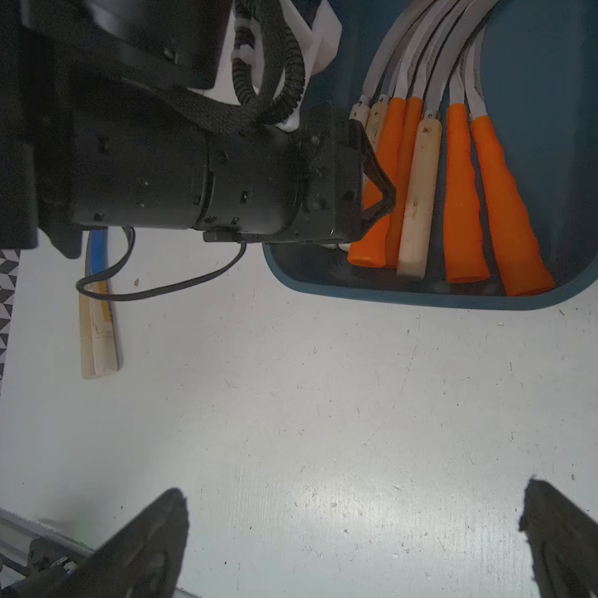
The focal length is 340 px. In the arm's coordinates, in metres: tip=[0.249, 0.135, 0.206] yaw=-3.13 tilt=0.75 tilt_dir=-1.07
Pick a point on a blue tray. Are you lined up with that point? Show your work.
Blue tray: pixel (563, 53)
Spot straight below the gripper: (425, 417)
Error right in the picture ≈ 0.117 m
Error up in the picture ≈ 0.260 m
Picture right, in the arm's axes = (cos(yaw), sin(yaw)) = (cos(-3.13), sin(-3.13)) = (-1.000, -0.012)
Picture up, in the arm's axes = (-sin(yaw), cos(yaw)) = (0.012, -1.000)
Move = error right · picture right + error up · picture up = 0.117 · (-1.000, -0.012) + 0.260 · (0.012, -1.000) = (-0.114, -0.261) m
New position = tip + move = (0.249, 0.135) + (-0.114, -0.261) = (0.135, -0.126) m
Length of the move = √((-0.114)² + (-0.261)²) = 0.285 m
Lined up (within 0.02 m)? 0.285 ≥ 0.02, so no
